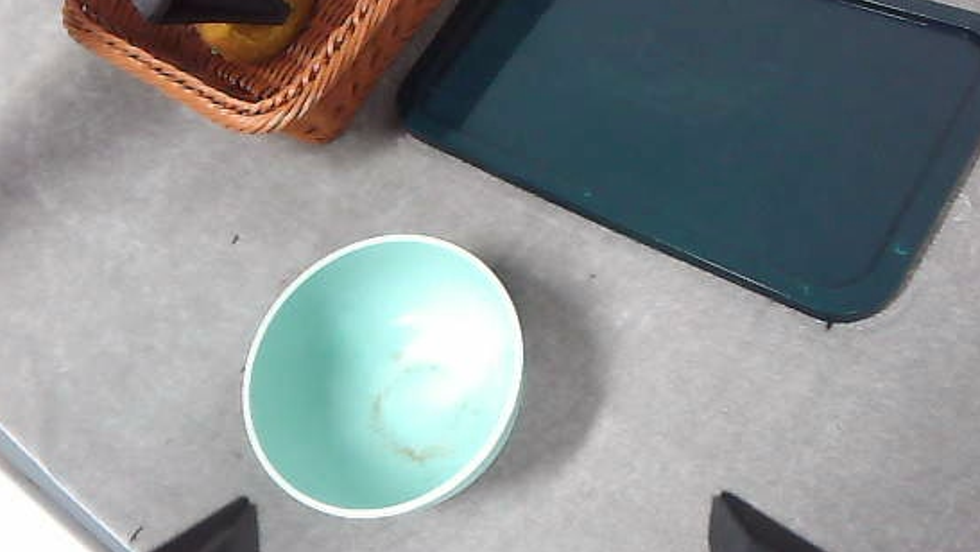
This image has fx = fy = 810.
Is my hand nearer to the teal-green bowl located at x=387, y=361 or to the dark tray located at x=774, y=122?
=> The teal-green bowl
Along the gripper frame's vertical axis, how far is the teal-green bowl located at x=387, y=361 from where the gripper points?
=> Down 8.1 cm
